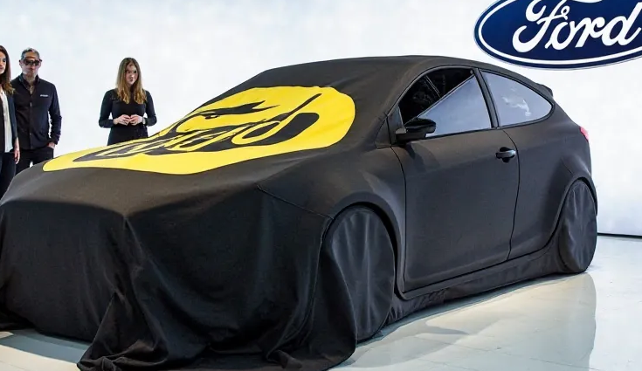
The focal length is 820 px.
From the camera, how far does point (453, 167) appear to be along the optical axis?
13.4 feet

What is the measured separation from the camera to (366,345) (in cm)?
357

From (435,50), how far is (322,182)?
5.28 metres

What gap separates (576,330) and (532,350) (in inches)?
18.7

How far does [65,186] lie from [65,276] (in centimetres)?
38

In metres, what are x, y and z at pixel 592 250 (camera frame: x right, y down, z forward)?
(1.75, 0.42, 5.36)

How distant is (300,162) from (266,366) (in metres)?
0.82

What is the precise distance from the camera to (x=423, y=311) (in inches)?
167

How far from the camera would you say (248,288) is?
3195mm

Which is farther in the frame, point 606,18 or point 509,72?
point 606,18

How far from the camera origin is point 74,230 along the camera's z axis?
335 cm

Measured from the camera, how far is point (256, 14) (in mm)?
9628

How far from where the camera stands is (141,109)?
23.1 feet

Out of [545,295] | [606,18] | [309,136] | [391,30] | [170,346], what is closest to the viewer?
[170,346]

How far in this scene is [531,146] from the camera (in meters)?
4.68

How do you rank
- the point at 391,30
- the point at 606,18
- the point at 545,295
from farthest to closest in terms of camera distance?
1. the point at 391,30
2. the point at 606,18
3. the point at 545,295

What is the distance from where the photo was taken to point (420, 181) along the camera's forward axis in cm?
388

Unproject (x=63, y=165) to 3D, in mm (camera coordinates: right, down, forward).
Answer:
(-1215, -95, 3834)

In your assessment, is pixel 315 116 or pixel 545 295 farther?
pixel 545 295

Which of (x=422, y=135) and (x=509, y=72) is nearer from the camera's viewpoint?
(x=422, y=135)

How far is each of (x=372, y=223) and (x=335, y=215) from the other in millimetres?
274

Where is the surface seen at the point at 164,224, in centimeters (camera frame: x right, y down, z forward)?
(-60, 15, 313)

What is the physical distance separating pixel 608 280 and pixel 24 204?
3487 millimetres
